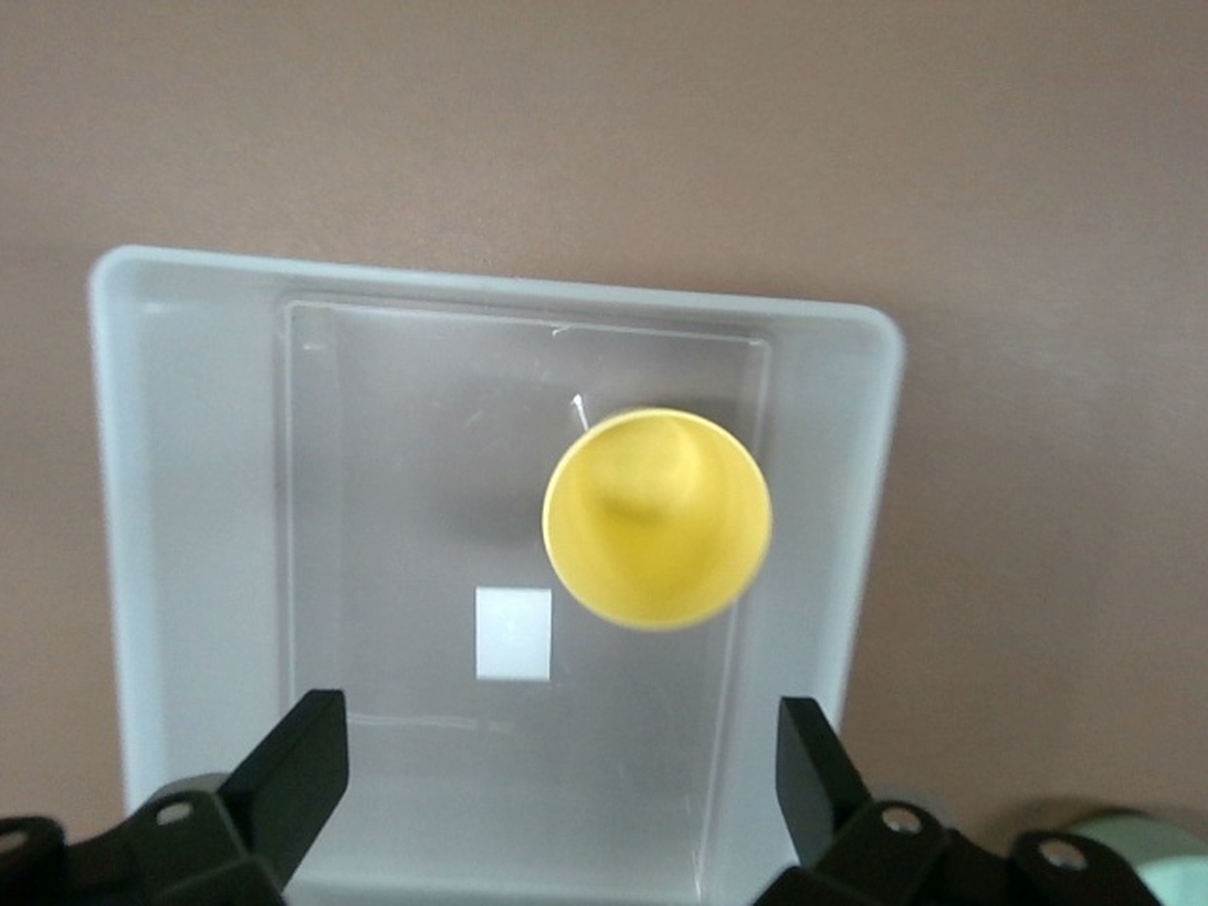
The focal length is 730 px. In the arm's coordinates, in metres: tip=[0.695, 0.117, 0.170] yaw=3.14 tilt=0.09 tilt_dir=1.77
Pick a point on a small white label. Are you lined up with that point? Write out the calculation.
Small white label: at (514, 618)
Where the gripper would land: (575, 596)
Offset right in the picture ≈ -0.033 m
Offset up in the picture ≈ -0.041 m
Picture right, in the arm's axes = (cos(yaw), sin(yaw)) = (cos(3.14), sin(3.14)) = (-1.000, 0.002)
Picture up, in the arm's axes = (-sin(yaw), cos(yaw)) = (-0.002, -1.000)
Move = offset right × picture right + offset up × picture up = -0.033 × (-1.000, 0.002) + (-0.041) × (-0.002, -1.000) = (0.033, 0.041) m
Target = tip + move = (0.695, 0.117) + (0.033, 0.041) = (0.728, 0.158) m
Length of the move = √(0.033² + 0.041²) = 0.053 m
Lined up (within 0.02 m)? 0.053 ≥ 0.02, so no
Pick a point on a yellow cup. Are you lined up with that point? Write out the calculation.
Yellow cup: at (655, 520)
Where the gripper would land: (575, 596)
Offset right in the picture ≈ 0.034 m
Offset up in the picture ≈ 0.008 m
Picture right, in the arm's axes = (cos(yaw), sin(yaw)) = (cos(3.14), sin(3.14)) = (-1.000, 0.002)
Picture up, in the arm's axes = (-sin(yaw), cos(yaw)) = (-0.002, -1.000)
Move = offset right × picture right + offset up × picture up = 0.034 × (-1.000, 0.002) + 0.008 × (-0.002, -1.000) = (-0.034, -0.008) m
Target = tip + move = (0.695, 0.117) + (-0.034, -0.008) = (0.661, 0.109) m
Length of the move = √((-0.034)² + (-0.008)²) = 0.035 m
Lined up (within 0.02 m)? 0.035 ≥ 0.02, so no
